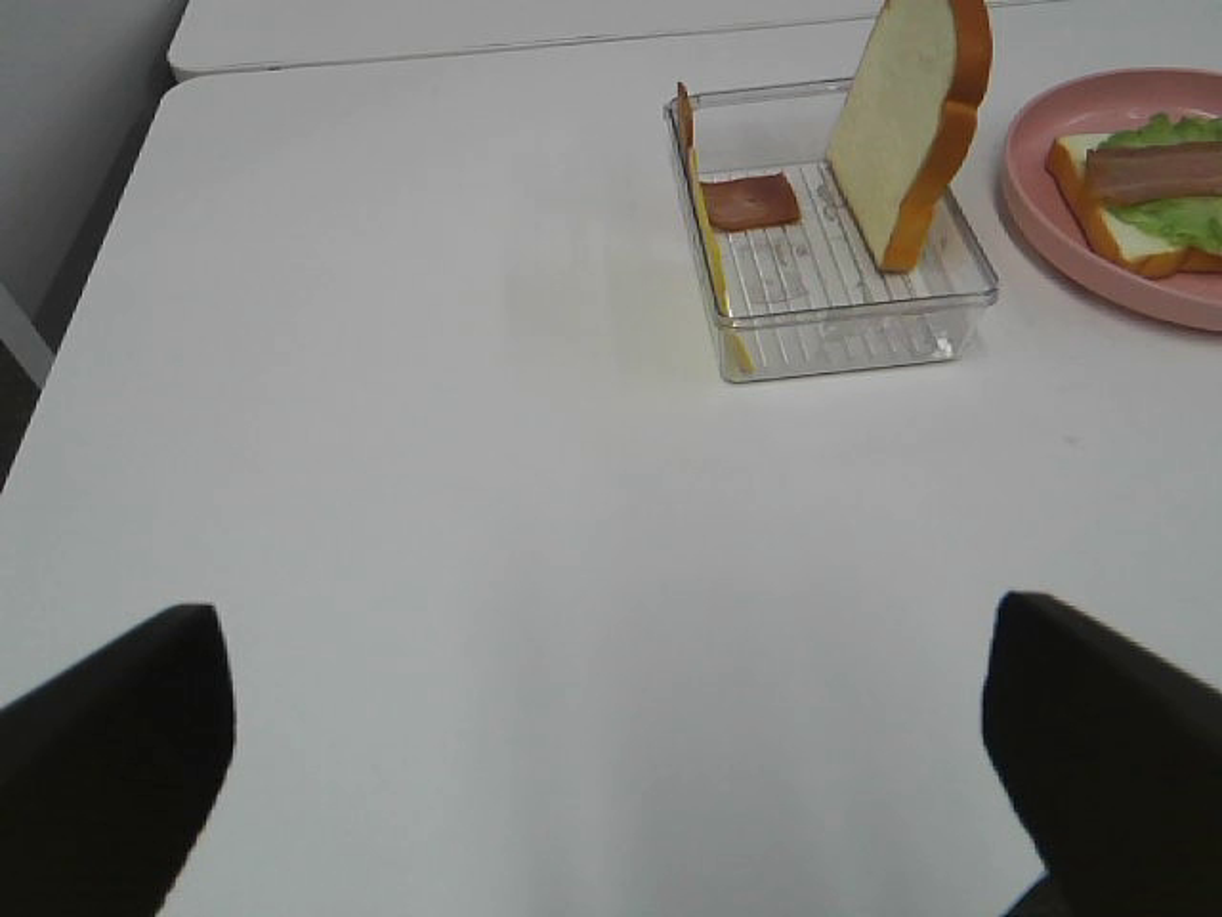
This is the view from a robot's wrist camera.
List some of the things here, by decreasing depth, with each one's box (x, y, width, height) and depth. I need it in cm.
pink plate: [1002, 69, 220, 262], 58.1 cm
brown meat slice: [701, 174, 101, 57], 55.5 cm
brown meat slice: [1086, 141, 136, 63], 50.6 cm
bread slice: [1046, 134, 176, 145], 49.4 cm
green lettuce: [1100, 113, 122, 141], 48.7 cm
bread slice: [829, 0, 164, 271], 48.0 cm

